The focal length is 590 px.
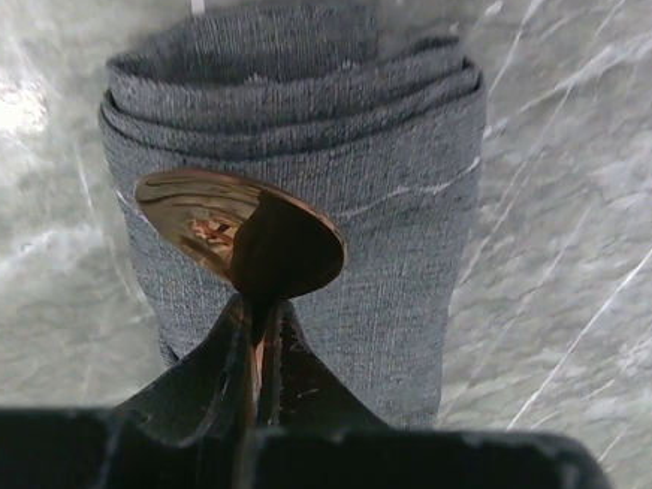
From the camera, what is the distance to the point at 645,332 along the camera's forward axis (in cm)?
26.6

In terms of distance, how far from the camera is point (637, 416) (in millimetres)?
308

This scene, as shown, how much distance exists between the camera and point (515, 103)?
179mm

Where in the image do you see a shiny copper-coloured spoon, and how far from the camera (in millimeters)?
[244,235], 130 millimeters

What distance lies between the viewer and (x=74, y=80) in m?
0.140

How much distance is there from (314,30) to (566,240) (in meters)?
0.127

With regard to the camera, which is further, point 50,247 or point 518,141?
point 518,141

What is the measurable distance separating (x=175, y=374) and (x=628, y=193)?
18.4 cm

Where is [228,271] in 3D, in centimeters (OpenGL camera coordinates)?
(-2.3, -0.6, -13.6)

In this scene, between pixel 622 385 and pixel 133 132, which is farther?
pixel 622 385

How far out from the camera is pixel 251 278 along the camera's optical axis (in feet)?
0.449

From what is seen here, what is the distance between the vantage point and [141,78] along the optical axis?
12.2 centimetres

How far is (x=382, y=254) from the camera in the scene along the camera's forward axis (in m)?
0.159

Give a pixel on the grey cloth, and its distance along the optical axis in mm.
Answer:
(397,219), 151 mm

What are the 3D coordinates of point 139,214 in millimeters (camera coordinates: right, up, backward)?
(-45, 7, -139)

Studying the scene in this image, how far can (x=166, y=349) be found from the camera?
17.9 cm

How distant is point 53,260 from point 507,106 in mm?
143

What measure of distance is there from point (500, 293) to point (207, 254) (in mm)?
132

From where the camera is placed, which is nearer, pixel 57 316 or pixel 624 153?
pixel 57 316
